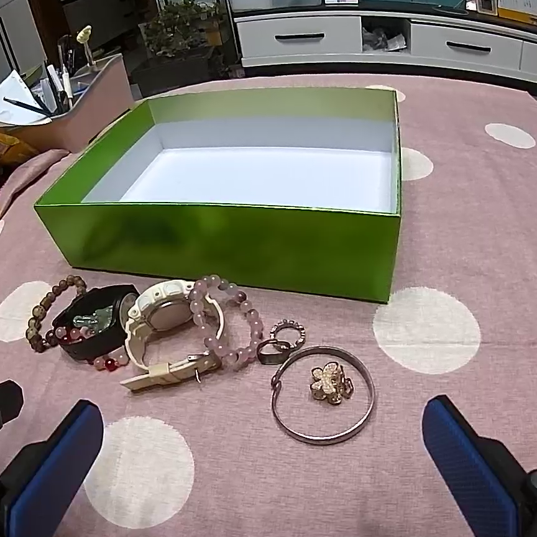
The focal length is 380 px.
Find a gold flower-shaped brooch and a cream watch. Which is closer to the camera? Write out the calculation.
Gold flower-shaped brooch: pixel (330, 383), depth ~ 20.4 cm
Cream watch: pixel (161, 307), depth ~ 23.0 cm
Depths: 20.4 < 23.0
Closer: gold flower-shaped brooch
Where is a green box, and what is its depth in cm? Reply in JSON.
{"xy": [309, 161], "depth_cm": 37.2}
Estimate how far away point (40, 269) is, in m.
0.328
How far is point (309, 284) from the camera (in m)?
0.253
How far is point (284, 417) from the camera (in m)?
0.207
